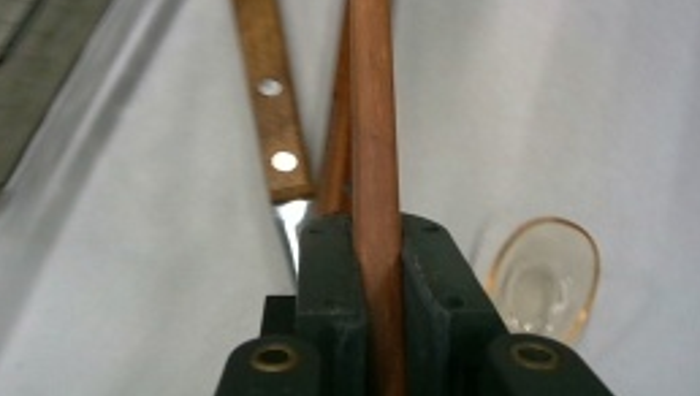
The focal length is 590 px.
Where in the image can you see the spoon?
(546, 275)

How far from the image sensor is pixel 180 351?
161 millimetres

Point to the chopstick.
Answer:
(373, 142)

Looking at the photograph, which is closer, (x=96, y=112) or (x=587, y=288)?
(x=587, y=288)

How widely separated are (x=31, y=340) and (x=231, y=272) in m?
0.060

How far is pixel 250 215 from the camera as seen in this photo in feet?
0.585

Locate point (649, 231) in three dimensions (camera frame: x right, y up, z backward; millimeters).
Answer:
(88, -10, -178)

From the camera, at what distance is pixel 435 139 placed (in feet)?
0.622

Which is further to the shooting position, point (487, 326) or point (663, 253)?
point (663, 253)

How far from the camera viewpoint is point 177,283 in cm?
16.9

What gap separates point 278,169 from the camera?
0.562 ft

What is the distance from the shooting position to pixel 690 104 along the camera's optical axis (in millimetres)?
196

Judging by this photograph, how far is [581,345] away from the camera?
16.4 centimetres

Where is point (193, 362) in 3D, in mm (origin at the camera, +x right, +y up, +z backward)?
(-44, -46, -160)

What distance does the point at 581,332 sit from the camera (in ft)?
0.543

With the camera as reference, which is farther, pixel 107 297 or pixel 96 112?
pixel 96 112

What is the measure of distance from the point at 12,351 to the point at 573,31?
206 millimetres

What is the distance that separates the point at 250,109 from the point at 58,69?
0.066 meters

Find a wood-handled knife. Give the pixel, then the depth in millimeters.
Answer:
(269,88), 183 millimeters

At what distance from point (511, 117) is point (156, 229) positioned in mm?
118
